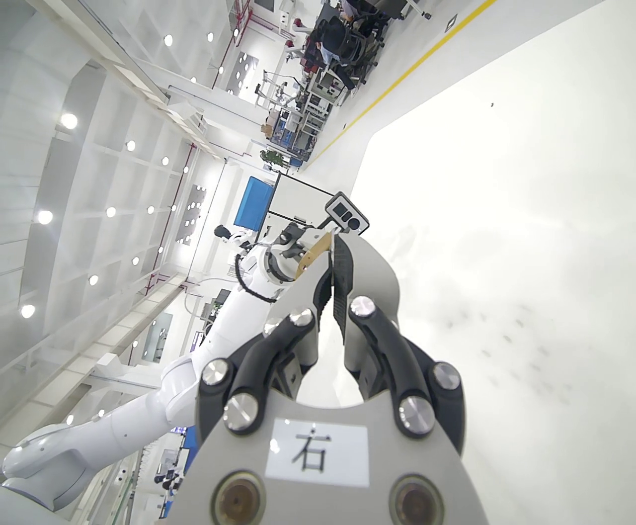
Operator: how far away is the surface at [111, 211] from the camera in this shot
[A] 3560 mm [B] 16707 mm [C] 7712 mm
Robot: [A]
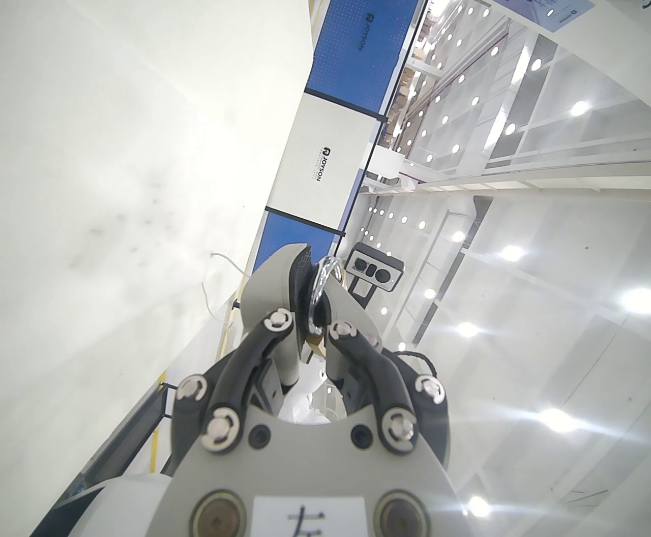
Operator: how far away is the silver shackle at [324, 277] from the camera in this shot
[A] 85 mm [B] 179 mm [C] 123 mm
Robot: [C]
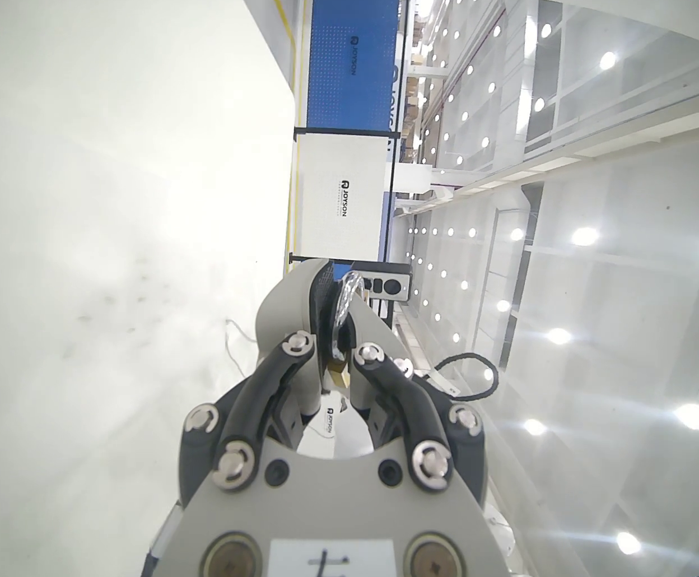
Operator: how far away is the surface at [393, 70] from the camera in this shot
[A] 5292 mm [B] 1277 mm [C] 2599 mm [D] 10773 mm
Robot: [C]
